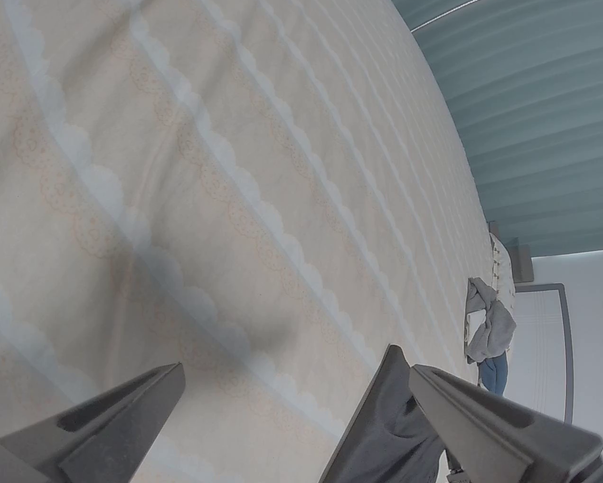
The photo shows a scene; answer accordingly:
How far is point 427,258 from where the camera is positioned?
37.8cm

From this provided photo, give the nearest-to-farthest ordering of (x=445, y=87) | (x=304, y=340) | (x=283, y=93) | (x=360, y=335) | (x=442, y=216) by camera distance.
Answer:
(x=304, y=340), (x=283, y=93), (x=360, y=335), (x=442, y=216), (x=445, y=87)

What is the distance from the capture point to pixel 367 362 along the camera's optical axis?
22.7cm

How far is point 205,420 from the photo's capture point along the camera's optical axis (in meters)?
0.11

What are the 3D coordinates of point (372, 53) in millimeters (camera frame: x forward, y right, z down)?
(381, 132, -346)

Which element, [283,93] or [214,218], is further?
[283,93]

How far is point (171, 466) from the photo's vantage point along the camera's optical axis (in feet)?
0.31

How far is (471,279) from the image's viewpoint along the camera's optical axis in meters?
0.62

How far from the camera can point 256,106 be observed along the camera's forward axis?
0.576 feet

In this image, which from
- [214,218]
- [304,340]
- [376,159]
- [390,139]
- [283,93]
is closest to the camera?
[214,218]

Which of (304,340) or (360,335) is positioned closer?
(304,340)

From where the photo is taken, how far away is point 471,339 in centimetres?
52.8

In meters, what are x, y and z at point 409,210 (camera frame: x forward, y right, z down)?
(0.350, 0.161, -0.047)

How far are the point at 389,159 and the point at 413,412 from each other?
1.109 ft

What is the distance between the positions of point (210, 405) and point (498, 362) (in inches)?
37.84

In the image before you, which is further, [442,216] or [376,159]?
[442,216]

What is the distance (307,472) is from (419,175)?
0.45 m

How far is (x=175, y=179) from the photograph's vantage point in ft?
0.42

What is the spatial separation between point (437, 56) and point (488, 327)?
4.368 ft

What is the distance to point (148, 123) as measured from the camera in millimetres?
118

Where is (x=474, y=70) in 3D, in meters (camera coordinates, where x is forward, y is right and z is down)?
(0.978, 0.907, -0.904)

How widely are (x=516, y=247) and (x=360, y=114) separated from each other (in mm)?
1953

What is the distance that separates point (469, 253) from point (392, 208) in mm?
566
